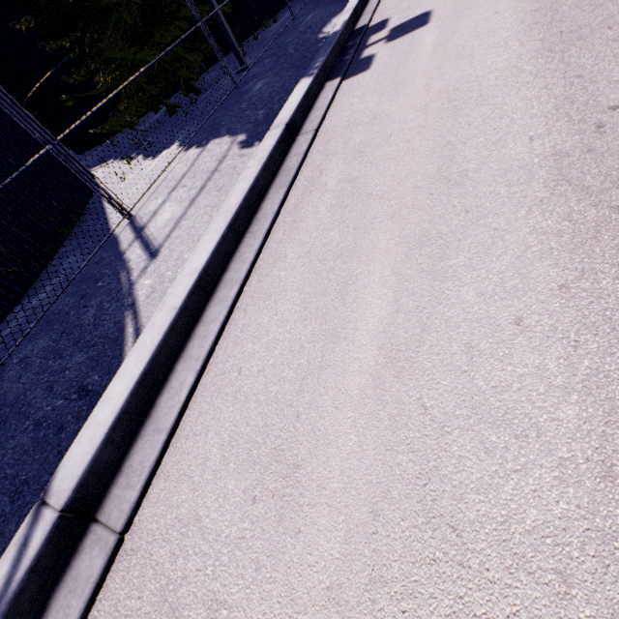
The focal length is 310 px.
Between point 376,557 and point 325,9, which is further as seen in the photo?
point 325,9

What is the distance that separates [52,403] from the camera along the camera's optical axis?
3.49 m

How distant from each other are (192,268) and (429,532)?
115 inches

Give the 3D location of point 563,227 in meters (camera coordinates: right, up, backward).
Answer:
(1.61, 0.52, -1.96)

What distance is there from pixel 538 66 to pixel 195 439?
4671 mm

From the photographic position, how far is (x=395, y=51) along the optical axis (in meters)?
5.09

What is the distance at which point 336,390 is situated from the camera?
2018mm

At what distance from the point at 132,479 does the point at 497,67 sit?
5.28 m

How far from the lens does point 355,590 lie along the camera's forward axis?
140 cm

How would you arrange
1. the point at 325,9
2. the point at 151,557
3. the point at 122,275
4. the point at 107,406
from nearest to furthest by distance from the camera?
the point at 151,557
the point at 107,406
the point at 122,275
the point at 325,9

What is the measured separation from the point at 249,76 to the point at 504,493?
10.8 metres

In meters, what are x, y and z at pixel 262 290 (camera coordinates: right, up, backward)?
(-0.45, 0.18, -2.98)

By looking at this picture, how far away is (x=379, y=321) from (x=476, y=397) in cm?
77

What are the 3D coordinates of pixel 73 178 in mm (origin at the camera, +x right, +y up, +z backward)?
(-6545, 3642, -8602)

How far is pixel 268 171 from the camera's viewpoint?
13.7 ft

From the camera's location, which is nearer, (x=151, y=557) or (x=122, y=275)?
(x=151, y=557)

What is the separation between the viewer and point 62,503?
6.98ft

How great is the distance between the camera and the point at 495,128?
282 cm

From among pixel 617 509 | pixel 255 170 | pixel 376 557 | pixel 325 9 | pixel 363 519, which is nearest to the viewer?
pixel 617 509

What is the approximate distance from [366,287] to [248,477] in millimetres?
1549

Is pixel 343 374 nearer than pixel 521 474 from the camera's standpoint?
No

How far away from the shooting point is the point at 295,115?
15.7 feet

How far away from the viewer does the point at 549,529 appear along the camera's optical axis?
4.06 feet
